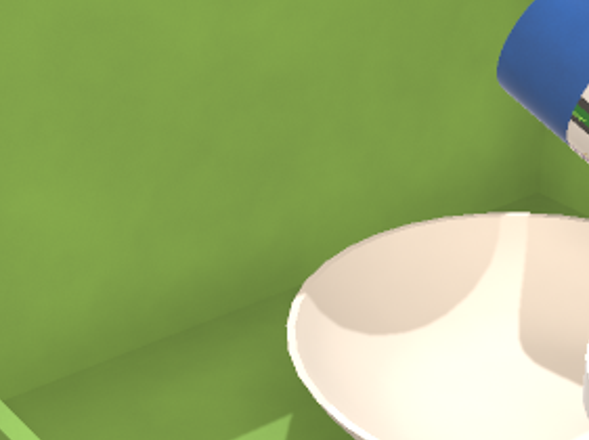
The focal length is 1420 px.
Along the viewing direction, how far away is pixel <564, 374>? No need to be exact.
Around 55 centimeters.
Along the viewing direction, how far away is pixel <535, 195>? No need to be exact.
Around 69 centimeters.
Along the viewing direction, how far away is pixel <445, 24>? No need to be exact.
Around 61 centimeters.
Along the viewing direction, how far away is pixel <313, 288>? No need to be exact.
Around 54 centimeters.
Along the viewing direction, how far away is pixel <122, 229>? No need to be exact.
Around 54 centimeters.
